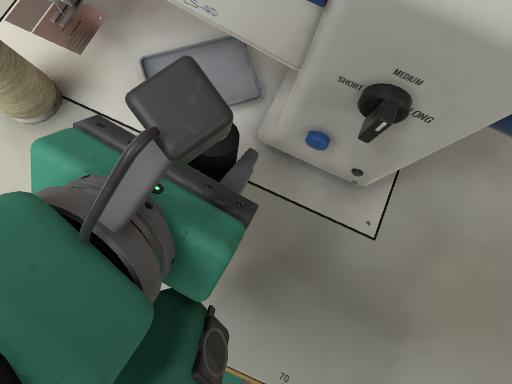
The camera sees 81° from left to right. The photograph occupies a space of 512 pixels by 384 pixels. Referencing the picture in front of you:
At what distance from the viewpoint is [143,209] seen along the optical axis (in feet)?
0.421

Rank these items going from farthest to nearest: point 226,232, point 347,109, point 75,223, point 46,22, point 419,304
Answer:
point 46,22, point 419,304, point 347,109, point 226,232, point 75,223

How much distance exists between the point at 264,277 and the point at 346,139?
171mm

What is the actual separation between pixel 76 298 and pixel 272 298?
0.259 meters

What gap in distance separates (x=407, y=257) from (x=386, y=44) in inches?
10.57

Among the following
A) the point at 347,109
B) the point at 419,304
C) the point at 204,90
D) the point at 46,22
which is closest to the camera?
the point at 204,90

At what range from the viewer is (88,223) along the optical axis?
92 millimetres

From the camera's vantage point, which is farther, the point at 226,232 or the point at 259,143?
the point at 259,143

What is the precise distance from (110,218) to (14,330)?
0.041 metres

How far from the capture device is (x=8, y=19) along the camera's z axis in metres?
0.363

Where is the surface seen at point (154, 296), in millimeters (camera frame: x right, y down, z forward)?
(-44, 45, 129)

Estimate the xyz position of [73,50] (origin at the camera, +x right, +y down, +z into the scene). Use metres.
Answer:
(-0.222, -0.172, 0.363)

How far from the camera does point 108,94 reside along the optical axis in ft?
1.166

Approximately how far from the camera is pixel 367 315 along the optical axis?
330 millimetres

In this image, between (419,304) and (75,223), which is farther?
(419,304)

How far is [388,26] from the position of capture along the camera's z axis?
0.146 m

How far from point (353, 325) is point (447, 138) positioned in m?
0.222

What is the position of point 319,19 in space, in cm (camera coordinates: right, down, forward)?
(3.7, -10.0, 17.3)

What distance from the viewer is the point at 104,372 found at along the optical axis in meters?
0.088

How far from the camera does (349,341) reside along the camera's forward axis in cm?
32.3

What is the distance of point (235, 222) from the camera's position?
15.5cm

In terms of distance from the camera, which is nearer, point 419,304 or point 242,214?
point 242,214

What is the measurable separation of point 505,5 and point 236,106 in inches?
10.85
